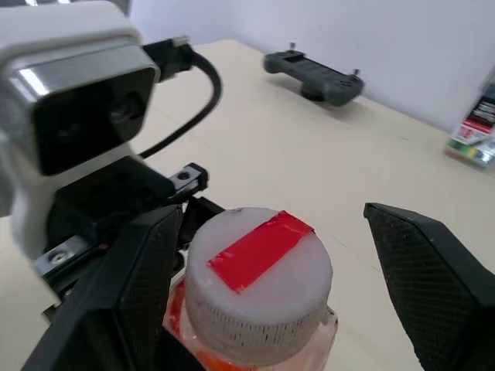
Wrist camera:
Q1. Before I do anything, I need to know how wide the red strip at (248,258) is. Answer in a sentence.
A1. My estimate is 13 millimeters.

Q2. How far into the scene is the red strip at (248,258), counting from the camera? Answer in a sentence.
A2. I'd estimate 91 millimeters.

